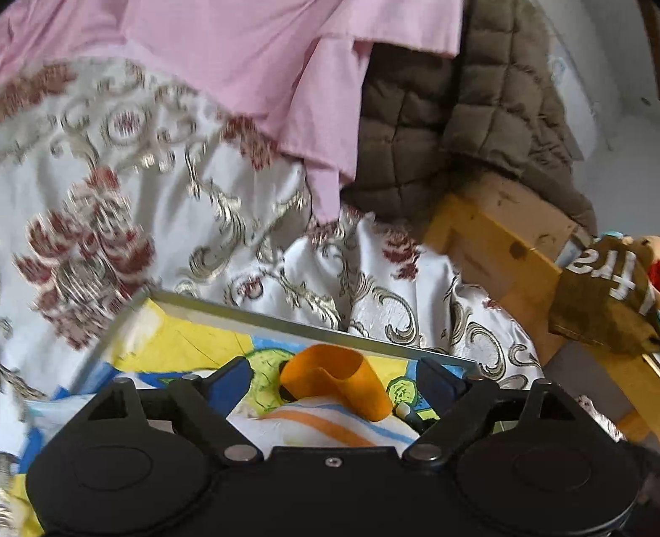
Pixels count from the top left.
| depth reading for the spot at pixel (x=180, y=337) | 26.5 centimeters |
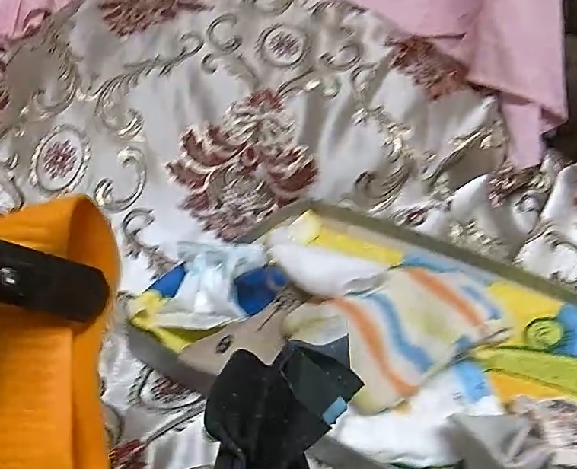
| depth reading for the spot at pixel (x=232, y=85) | 63.9 centimeters |
